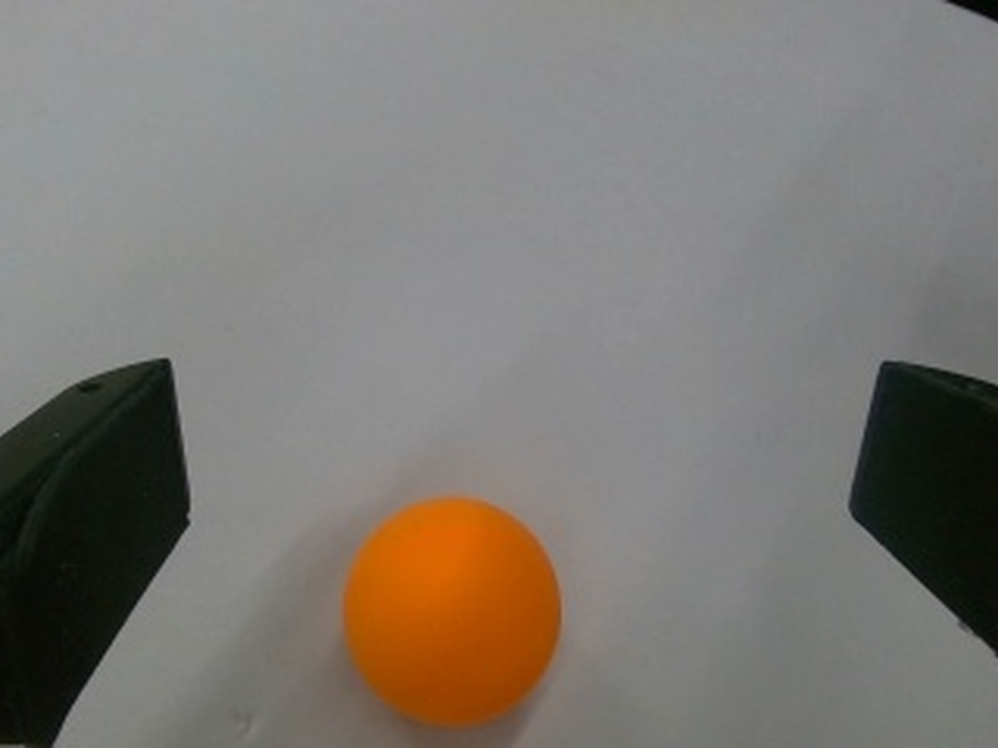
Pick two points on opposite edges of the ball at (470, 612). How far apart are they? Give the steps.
Real span ≈ 3.8 cm
Opposite edges: (341, 612), (559, 612)
Apparent span = 559 - 341 = 218 px
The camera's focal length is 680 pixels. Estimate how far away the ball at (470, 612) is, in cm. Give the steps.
Distance = focal length · real span / apparent span = 680 · 3.8 / 218 = 11.9 cm
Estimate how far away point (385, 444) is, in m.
0.161
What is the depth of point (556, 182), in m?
0.215
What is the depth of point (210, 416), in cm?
16.0
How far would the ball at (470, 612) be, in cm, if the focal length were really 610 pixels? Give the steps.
Distance = focal length · real span / apparent span = 610 · 3.8 / 218 = 10.6 cm
